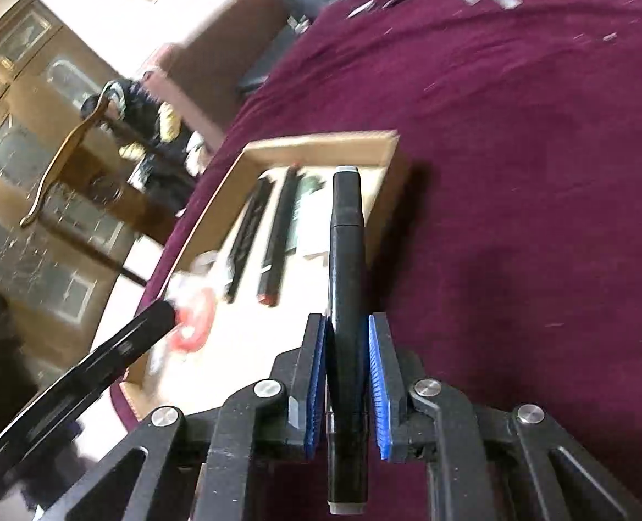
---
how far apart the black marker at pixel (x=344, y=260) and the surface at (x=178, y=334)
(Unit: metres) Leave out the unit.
0.128
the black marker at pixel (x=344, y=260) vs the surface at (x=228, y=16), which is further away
surface at (x=228, y=16)
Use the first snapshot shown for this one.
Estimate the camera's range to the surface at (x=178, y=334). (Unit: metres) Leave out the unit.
0.198
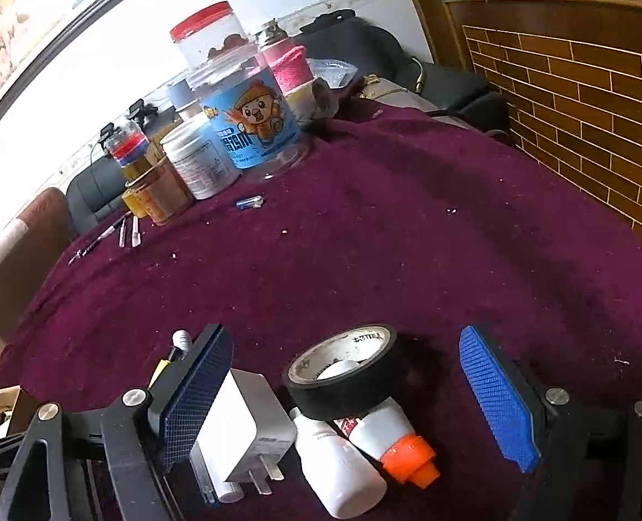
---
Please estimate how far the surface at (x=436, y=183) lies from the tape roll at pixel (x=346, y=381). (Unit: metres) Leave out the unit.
0.183
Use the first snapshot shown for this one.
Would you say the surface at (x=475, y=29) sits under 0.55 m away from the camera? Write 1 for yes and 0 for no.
1
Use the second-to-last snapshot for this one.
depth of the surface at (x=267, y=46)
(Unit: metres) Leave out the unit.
1.388
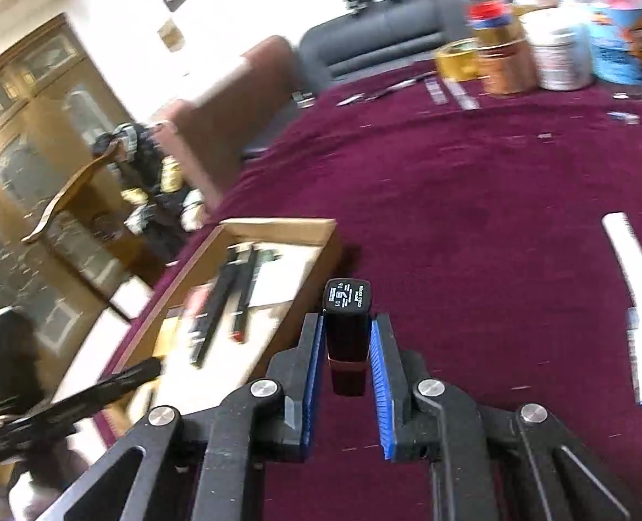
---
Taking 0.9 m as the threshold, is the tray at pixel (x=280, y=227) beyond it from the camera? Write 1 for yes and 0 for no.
0
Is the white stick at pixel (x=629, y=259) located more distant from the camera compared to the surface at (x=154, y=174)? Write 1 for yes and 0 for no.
0
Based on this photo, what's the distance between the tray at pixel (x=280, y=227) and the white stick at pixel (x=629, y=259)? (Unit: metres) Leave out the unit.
0.352
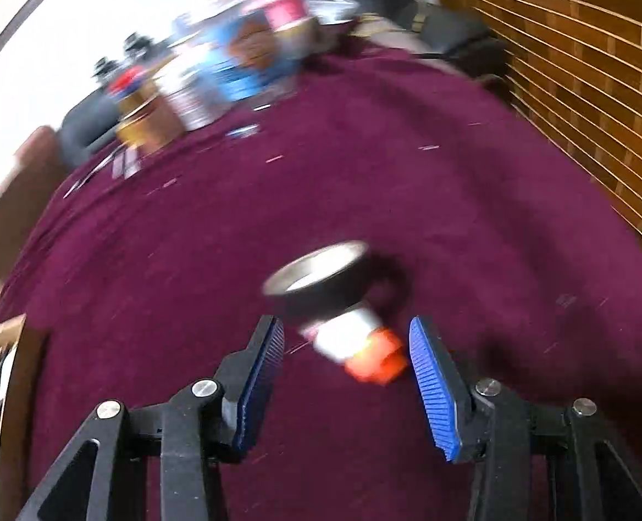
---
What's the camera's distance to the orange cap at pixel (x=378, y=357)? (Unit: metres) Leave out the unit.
0.151
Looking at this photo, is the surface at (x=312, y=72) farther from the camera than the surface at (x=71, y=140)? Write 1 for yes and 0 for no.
0
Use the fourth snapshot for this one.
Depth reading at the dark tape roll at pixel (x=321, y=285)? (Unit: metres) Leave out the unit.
0.158
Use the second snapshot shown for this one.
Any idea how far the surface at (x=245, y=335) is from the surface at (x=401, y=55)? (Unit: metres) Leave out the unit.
1.485
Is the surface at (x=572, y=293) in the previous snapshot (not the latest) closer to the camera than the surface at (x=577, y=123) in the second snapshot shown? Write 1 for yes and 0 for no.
1
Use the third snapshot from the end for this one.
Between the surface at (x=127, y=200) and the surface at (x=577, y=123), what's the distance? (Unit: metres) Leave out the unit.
1.025
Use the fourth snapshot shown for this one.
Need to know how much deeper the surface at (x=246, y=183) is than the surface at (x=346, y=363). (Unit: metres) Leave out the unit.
0.151
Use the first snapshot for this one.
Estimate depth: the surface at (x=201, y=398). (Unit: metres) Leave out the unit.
0.274
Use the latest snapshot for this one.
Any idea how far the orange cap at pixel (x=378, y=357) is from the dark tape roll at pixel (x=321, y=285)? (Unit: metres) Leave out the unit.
0.043
